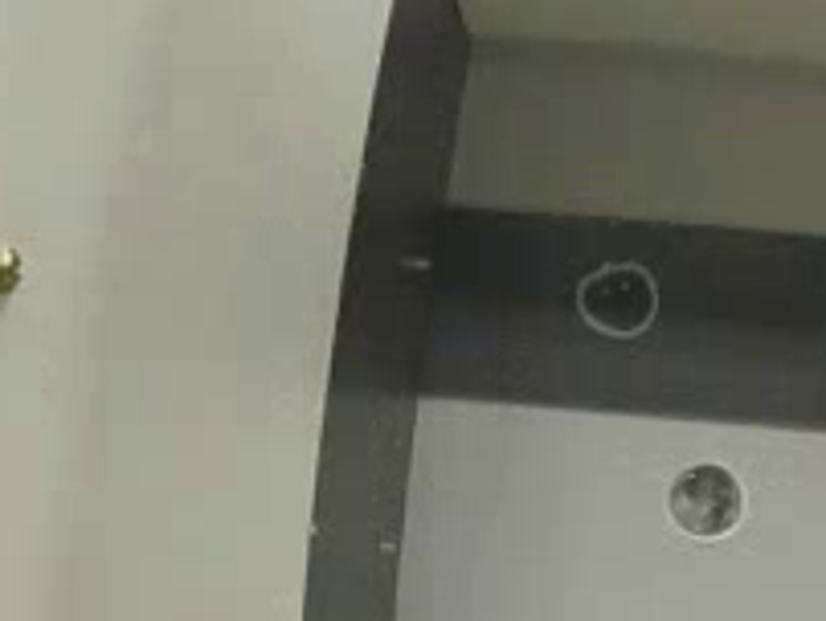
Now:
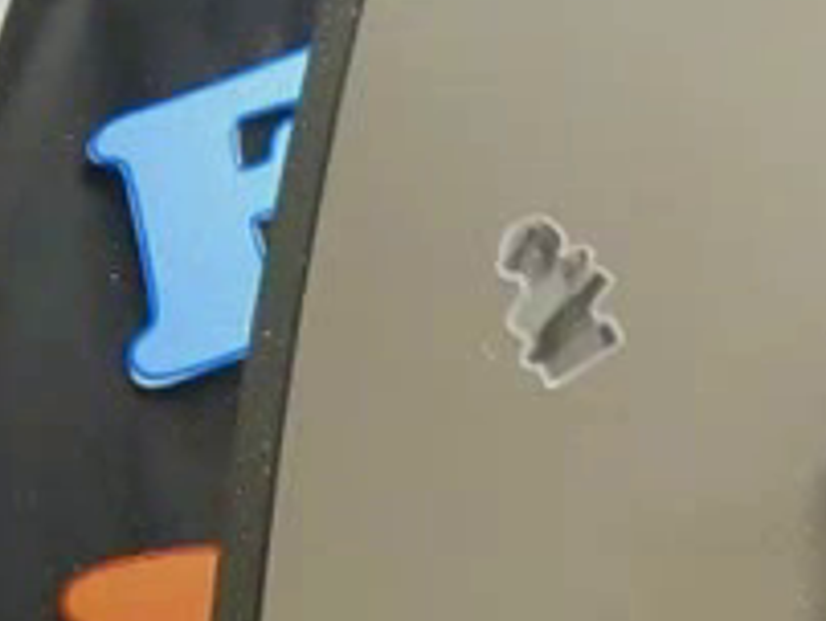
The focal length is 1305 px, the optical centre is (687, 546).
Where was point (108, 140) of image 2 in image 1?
out of view
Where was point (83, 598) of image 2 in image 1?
hidden
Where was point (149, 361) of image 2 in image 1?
hidden
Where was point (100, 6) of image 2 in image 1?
out of view
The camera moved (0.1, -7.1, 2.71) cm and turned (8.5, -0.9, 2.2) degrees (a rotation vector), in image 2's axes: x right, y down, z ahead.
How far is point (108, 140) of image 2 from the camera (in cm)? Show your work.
Same point in image 1: out of view, so can't triangulate
Depth by eye ≈ 104.8 cm
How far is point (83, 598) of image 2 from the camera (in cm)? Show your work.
Same point in image 1: hidden, so can't triangulate
Depth by eye ≈ 95.4 cm
